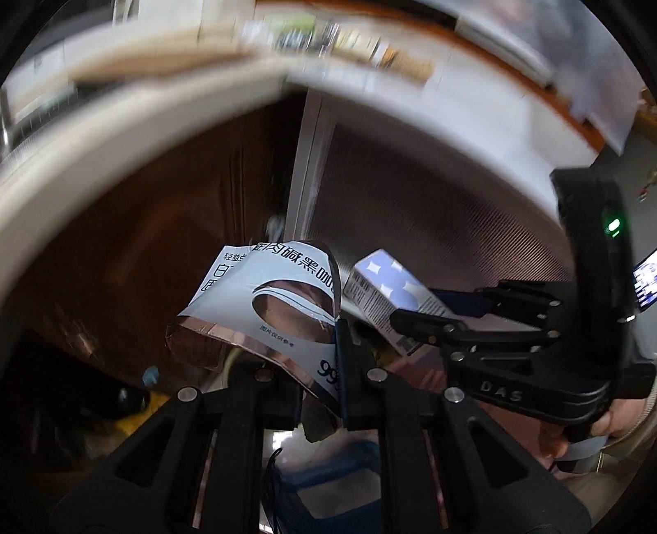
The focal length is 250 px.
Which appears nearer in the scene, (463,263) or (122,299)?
(122,299)

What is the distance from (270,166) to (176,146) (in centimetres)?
18.8

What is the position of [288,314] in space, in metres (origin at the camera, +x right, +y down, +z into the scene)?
(-0.015, 0.023, 0.106)

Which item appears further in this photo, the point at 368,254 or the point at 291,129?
the point at 368,254

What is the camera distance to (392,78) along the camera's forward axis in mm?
364

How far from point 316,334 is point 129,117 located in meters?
0.198

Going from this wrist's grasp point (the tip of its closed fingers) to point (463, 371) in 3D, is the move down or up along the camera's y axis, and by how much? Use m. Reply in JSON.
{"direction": "down", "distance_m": 0.020}

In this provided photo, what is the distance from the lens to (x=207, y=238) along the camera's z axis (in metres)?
0.320

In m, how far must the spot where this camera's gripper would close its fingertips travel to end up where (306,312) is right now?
0.022

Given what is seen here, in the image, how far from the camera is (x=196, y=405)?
61 millimetres

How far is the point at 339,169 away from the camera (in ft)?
1.040

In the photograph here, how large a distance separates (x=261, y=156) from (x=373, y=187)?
158 mm

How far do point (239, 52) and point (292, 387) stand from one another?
0.413 meters

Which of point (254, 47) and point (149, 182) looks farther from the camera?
point (254, 47)

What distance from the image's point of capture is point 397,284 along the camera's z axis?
7.21 inches

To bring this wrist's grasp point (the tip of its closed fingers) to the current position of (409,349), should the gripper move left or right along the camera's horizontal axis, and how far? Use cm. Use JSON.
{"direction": "right", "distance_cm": 5.9}

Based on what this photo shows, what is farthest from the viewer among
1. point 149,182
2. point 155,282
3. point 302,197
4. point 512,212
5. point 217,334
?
point 302,197

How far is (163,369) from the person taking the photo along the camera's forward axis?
350mm

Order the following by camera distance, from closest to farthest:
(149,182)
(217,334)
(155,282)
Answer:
(217,334) < (149,182) < (155,282)

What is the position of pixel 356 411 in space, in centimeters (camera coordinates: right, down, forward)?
(1.0, 4.6, 6.7)

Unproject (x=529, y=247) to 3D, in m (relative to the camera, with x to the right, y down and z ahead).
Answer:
(0.254, -0.016, 0.238)

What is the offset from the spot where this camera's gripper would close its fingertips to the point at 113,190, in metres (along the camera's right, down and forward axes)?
(-0.167, -0.090, 0.016)

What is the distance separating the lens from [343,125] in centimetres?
26.0

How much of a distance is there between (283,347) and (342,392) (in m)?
0.028

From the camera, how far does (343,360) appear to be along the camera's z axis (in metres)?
0.091

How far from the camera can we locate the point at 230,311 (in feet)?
0.302

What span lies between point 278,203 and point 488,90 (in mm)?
539
